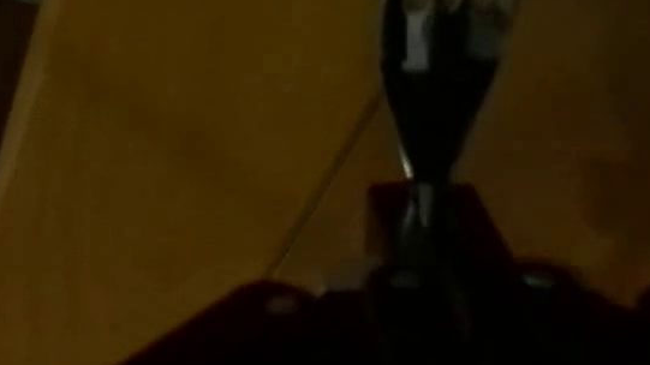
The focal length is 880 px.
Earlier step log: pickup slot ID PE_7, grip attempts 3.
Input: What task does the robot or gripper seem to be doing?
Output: It seems to be holding or reaching for a shiny metal utensil over a wooden surface.
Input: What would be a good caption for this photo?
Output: A dim, blurry view of a shiny metal object at a dark gripper above a brownish-yellow wooden surface.
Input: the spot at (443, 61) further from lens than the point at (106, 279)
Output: nope
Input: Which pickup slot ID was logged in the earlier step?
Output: The logged pickup slot ID was PE_7.
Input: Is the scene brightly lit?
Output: No, it is very dark.
